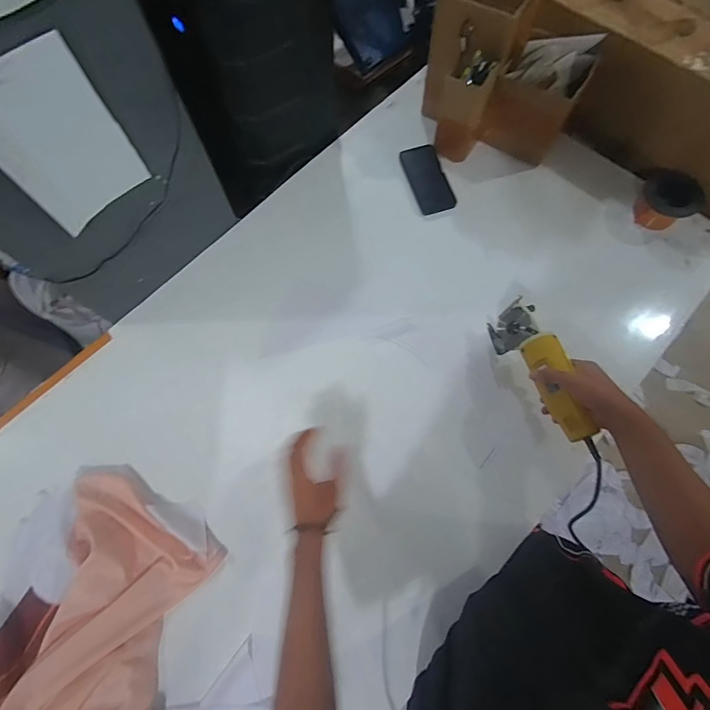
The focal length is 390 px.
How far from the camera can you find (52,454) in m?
0.681

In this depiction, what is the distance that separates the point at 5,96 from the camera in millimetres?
417

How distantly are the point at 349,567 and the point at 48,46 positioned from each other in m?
0.765

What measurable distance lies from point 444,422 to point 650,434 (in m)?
0.292

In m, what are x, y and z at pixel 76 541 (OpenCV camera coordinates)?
(-0.438, 0.293, 0.616)

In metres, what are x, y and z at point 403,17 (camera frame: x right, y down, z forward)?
(0.124, -0.869, 1.011)

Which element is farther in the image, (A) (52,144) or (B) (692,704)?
(A) (52,144)

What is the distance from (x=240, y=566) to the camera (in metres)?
0.618

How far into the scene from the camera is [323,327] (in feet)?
2.531

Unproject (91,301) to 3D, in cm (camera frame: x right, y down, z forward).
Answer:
(-46.6, -9.6, 69.6)

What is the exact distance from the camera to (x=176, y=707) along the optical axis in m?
0.560

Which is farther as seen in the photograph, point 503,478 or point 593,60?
point 593,60

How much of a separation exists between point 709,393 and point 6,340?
94.97 inches

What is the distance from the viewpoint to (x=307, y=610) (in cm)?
45.6

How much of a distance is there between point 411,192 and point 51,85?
2.033 ft

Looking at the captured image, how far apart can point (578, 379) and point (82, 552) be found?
2.631 feet

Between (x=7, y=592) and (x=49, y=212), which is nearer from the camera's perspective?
(x=49, y=212)

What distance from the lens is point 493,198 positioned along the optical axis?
822mm

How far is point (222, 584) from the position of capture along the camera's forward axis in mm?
605

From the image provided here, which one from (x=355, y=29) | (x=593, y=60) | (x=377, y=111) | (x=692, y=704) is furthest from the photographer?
(x=355, y=29)

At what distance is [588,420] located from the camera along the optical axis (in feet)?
1.868

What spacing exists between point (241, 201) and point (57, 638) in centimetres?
85.8

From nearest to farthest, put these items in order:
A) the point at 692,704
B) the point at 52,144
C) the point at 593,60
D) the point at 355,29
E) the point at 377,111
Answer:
the point at 692,704, the point at 52,144, the point at 593,60, the point at 377,111, the point at 355,29
